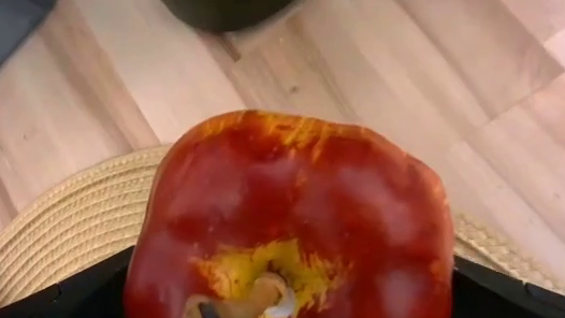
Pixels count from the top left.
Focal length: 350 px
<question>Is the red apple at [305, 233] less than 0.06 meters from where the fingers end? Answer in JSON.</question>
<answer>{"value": true}</answer>
